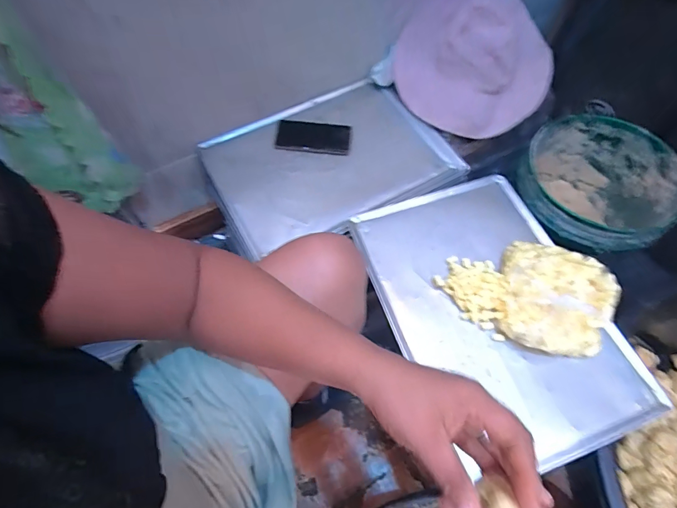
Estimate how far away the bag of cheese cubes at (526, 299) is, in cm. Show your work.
Edge pixels: (434, 277), (609, 323)
True size ≈ 27.8 cm
Apparent size = √((609 - 434)² + (323 - 277)²) = 181 px
Focal length ≈ 360 px
Distance from the camera = focal length · true size / apparent size = 360 · 27.8 / 181 = 55.3 cm
